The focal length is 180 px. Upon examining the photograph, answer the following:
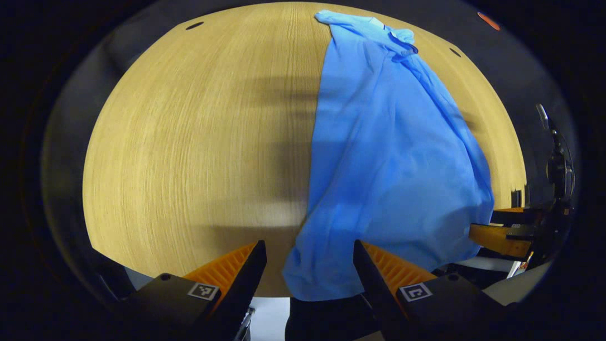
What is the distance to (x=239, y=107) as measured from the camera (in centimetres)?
19.4

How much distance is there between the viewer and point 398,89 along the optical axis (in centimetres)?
21.1

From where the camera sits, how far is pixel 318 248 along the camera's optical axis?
0.545ft

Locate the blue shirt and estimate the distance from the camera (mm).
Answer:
(389,157), 191 mm

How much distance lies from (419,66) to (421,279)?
0.35 meters

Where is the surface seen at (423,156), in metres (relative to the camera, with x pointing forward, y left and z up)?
(0.199, -0.161, 0.023)

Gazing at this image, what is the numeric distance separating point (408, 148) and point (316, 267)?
19.5cm

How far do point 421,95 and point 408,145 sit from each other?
0.12m

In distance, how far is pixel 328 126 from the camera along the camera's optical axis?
0.20 meters

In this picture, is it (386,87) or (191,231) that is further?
(386,87)

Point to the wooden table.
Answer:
(188,139)

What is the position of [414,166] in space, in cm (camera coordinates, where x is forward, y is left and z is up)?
(19.6, -14.3, 0.7)

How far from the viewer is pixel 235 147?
186 mm

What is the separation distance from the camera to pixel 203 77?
0.20 m

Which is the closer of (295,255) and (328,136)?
(295,255)

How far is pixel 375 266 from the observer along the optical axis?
96 mm

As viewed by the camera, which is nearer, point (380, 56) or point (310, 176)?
point (310, 176)

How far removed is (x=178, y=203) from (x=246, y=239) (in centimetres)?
9.5

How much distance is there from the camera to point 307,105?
20.1cm
